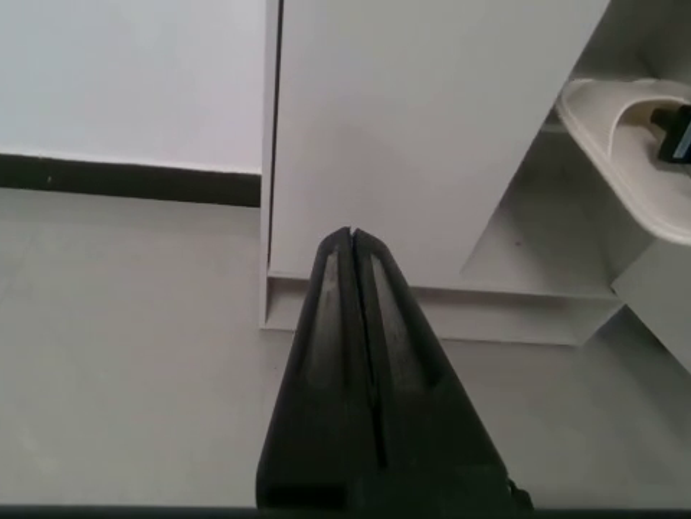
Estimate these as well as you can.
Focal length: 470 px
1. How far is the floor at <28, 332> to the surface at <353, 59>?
498 millimeters
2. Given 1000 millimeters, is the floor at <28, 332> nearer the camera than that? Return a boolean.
true
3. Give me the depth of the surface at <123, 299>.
586 millimeters
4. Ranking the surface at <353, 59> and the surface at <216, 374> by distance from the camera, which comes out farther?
the surface at <216, 374>
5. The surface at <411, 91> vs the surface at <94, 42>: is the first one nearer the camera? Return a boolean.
true
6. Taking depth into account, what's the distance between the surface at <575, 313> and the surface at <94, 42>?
704 millimeters
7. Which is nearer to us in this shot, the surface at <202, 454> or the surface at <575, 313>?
the surface at <202, 454>
